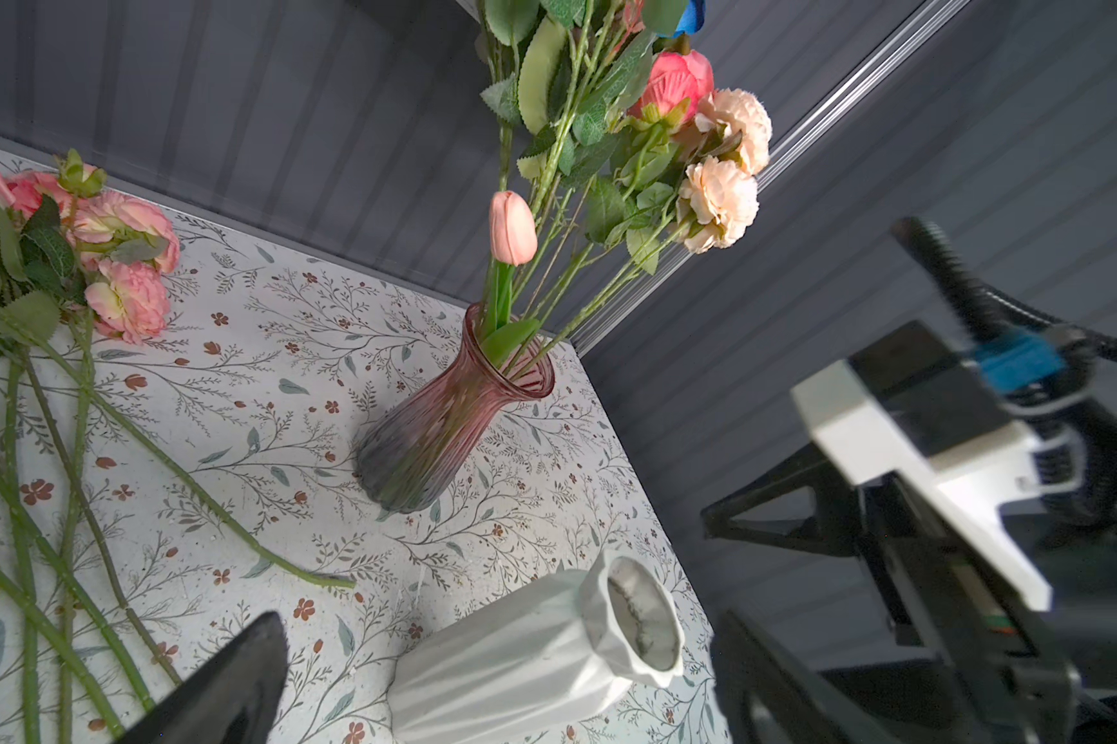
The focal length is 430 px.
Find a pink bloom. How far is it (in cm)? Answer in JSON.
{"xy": [127, 298], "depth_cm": 36.6}
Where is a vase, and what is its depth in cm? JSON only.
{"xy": [415, 452], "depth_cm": 40.4}
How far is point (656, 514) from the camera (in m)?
0.88
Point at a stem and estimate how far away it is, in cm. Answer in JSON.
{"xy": [15, 591], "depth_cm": 25.3}
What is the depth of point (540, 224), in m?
0.33
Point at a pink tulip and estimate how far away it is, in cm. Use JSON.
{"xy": [513, 229], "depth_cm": 29.3}
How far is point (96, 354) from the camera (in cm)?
36.6
